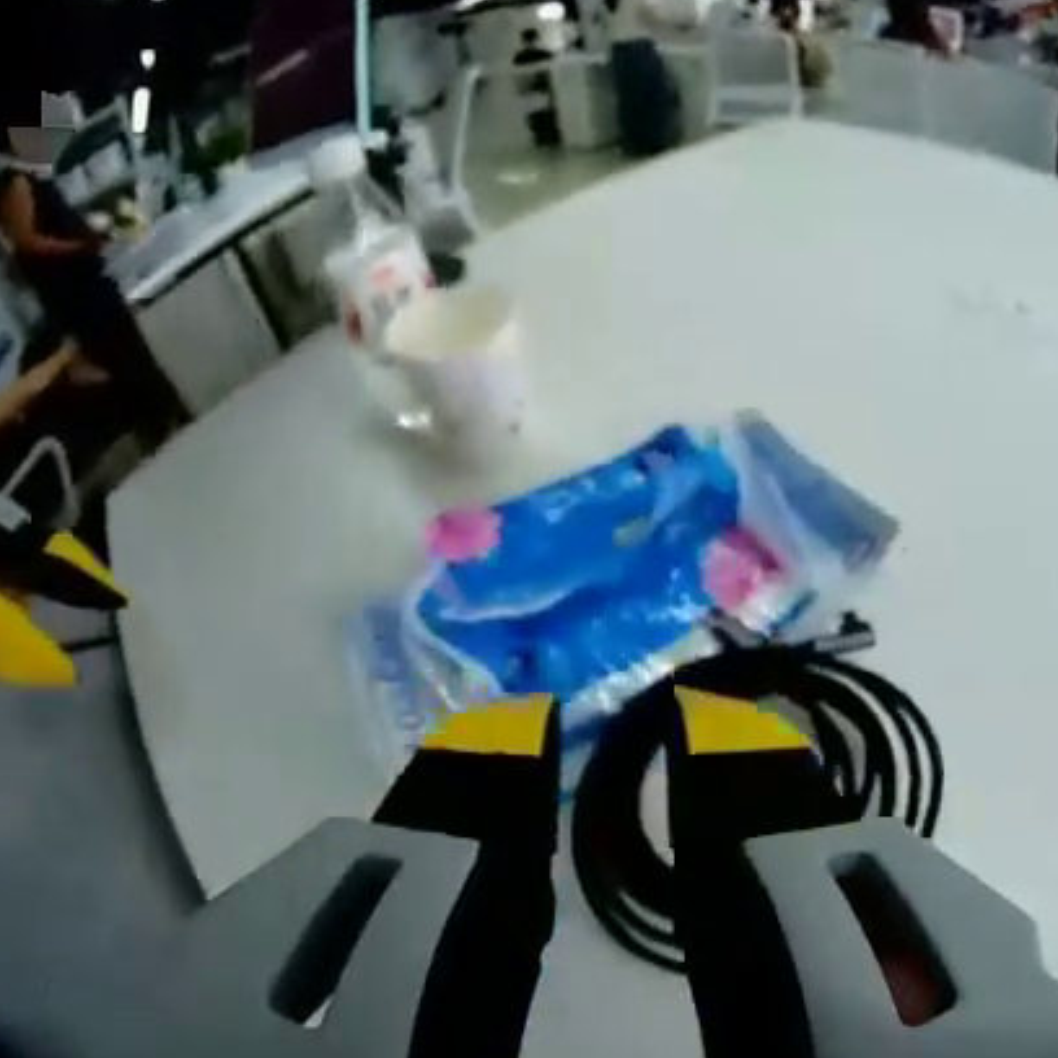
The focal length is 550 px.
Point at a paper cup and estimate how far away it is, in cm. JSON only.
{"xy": [475, 320], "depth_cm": 25.8}
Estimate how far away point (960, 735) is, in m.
0.145
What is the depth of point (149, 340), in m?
1.279
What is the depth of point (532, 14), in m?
3.095
